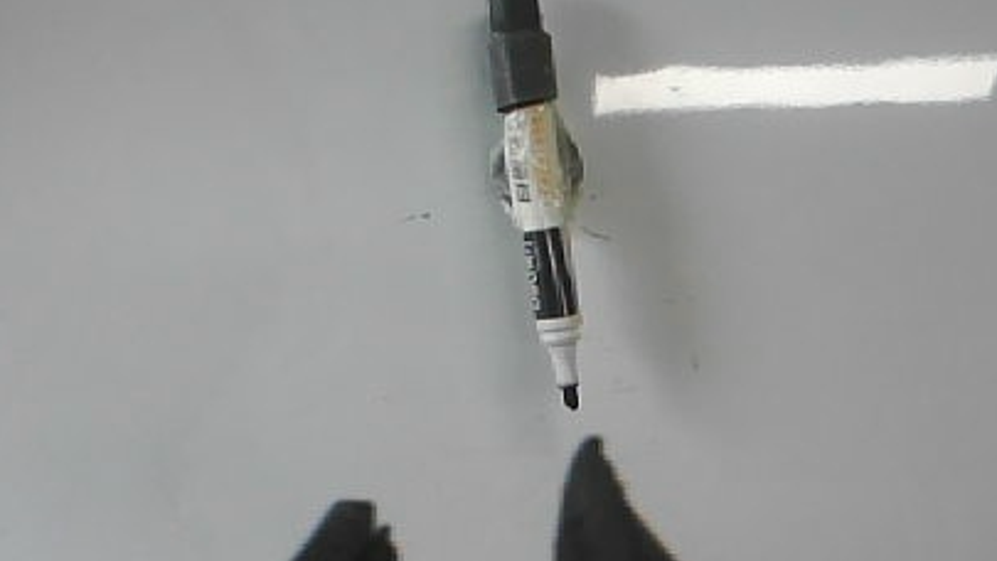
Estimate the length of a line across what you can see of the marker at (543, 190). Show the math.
Real span ≈ 2.2 cm
Edges: (507, 194), (575, 187)
Span in pixels = √((575 − 507)² + (194 − 187)²) = 68 px
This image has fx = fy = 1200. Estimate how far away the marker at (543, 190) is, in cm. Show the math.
Depth = focal length × real span / span in pixels = 1200 × 2.2 / 68 = 38.8 cm
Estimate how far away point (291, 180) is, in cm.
40.1
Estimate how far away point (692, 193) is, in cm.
40.0
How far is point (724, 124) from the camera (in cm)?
39.7
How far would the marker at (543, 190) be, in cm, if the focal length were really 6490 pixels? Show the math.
Depth = focal length × real span / span in pixels = 6490 × 2.2 / 68 = 210.0 cm
